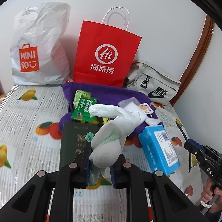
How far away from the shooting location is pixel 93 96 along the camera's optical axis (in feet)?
1.297

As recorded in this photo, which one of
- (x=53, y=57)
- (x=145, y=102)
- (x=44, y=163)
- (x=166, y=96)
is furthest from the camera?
(x=166, y=96)

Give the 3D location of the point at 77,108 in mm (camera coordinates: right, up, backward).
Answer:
(-89, 8, -268)

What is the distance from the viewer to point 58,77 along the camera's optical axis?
1.157 ft

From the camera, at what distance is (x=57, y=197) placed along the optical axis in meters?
0.037

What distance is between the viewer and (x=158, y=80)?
18.61 inches

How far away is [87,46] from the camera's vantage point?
331mm

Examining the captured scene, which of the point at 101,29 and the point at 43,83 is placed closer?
the point at 101,29

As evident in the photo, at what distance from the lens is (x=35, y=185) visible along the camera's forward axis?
0.137 feet

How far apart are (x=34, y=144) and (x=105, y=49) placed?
0.389m

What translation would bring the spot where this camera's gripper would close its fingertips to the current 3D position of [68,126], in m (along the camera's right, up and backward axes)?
(-0.074, 0.012, -0.081)

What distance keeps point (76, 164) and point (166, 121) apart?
1.693 feet

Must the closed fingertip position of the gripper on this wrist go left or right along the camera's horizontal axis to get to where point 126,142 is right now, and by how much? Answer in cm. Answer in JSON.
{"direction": "right", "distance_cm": 6.2}

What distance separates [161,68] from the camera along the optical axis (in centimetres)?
57.9

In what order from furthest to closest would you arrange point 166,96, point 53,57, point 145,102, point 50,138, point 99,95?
1. point 166,96
2. point 145,102
3. point 99,95
4. point 53,57
5. point 50,138

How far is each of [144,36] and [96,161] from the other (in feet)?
1.925

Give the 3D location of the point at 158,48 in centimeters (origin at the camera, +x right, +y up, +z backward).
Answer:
(28.3, 36.2, -47.8)

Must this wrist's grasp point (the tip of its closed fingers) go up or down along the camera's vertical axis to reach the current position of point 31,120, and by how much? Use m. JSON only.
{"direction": "up", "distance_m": 0.021}

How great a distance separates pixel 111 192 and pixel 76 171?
190 mm

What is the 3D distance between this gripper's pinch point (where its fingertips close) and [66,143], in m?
0.089

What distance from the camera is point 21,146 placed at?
6.95 inches

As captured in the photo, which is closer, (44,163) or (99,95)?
(44,163)

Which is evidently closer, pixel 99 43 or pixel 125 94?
pixel 99 43

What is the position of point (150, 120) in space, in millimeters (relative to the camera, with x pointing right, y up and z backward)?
(148, -32, -374)

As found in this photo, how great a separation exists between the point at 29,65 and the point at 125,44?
0.352 m

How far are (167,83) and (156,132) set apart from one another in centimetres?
34.7

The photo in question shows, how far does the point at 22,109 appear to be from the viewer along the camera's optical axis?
248 mm
